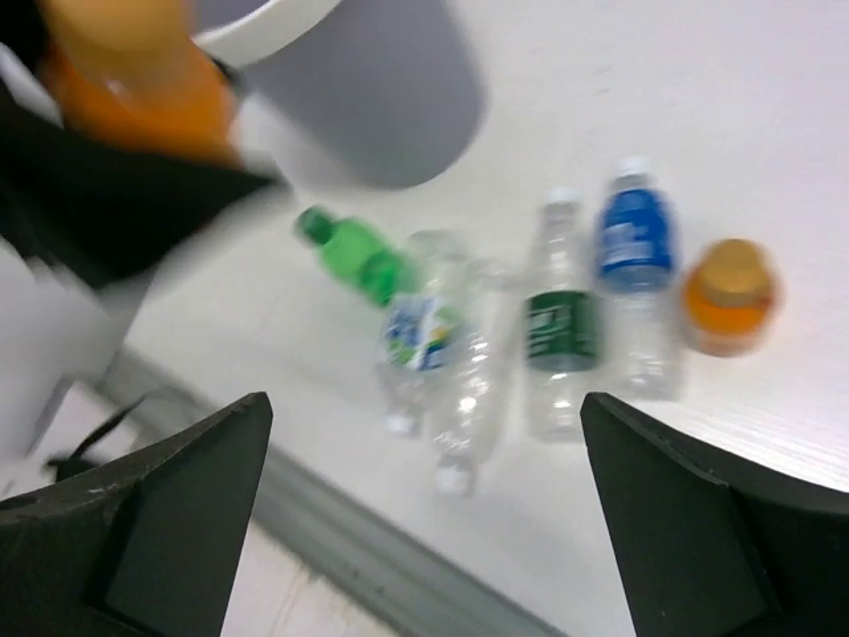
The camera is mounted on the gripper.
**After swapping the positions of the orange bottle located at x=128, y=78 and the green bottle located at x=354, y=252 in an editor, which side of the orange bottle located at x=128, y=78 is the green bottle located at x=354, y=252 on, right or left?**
left

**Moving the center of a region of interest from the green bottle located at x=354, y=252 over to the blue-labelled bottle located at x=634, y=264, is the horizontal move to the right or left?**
right

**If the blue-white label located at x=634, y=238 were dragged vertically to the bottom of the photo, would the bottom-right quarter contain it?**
yes

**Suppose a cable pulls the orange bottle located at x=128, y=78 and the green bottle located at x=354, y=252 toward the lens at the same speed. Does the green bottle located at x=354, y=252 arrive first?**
no

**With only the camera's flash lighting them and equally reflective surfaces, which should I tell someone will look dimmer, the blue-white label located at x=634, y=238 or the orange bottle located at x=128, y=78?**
the blue-white label

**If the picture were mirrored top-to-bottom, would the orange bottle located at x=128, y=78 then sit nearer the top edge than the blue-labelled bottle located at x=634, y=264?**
no

